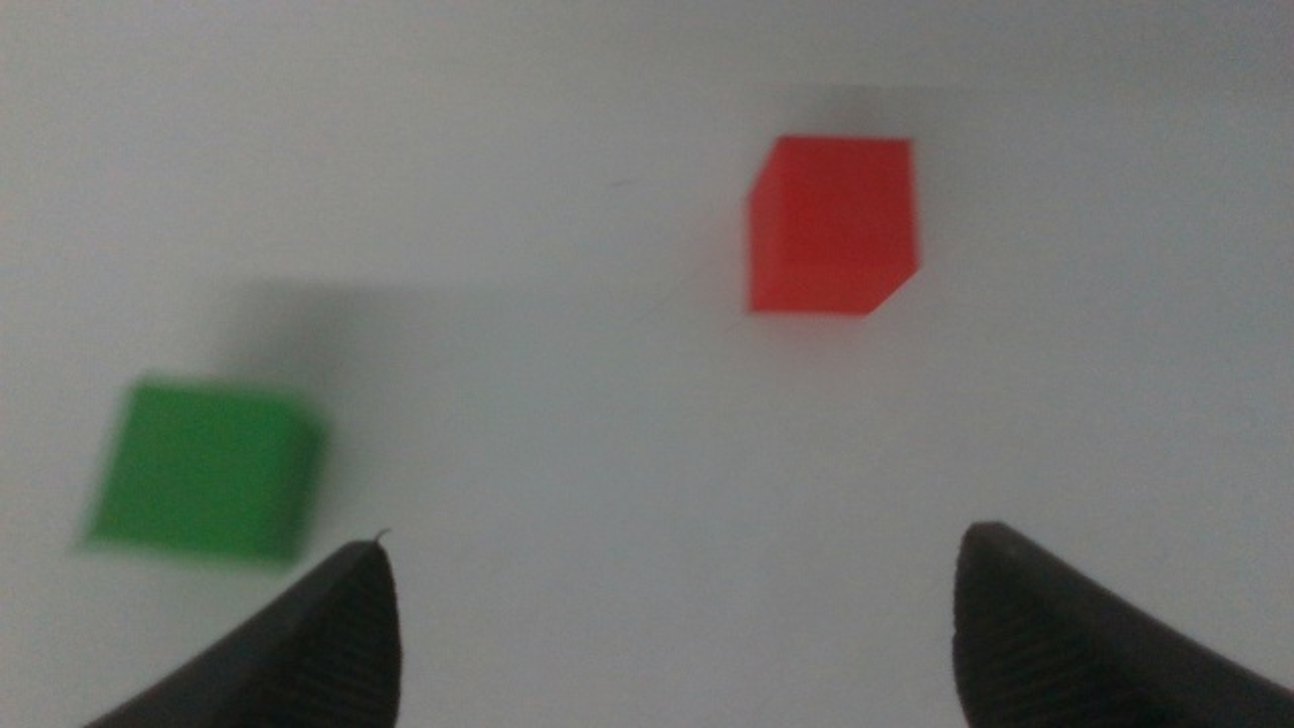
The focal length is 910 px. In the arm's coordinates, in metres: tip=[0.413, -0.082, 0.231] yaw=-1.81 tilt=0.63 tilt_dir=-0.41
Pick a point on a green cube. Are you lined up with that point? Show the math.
Green cube: at (201, 470)
Where the gripper would land if lowered straight down: (595, 592)
Gap right in the image: about -0.121 m
Gap up in the image: about 0.040 m
Image right, in the arm's axes = (cos(yaw), sin(yaw)) = (cos(-1.81), sin(-1.81)) = (-0.237, -0.972)
Image up, in the arm's axes = (-sin(yaw), cos(yaw)) = (0.972, -0.237)
Move = gap right * image right + gap up * image up = -0.121 * (-0.237, -0.972) + 0.040 * (0.972, -0.237) = (0.068, 0.108) m
Goal = tip + move = (0.413, -0.082) + (0.068, 0.108) = (0.481, 0.026) m
Distance to move = sqrt(0.068^2 + 0.108^2) = 0.128 m
Lined up (within 0.02 m)? 0.128 >= 0.02, so no
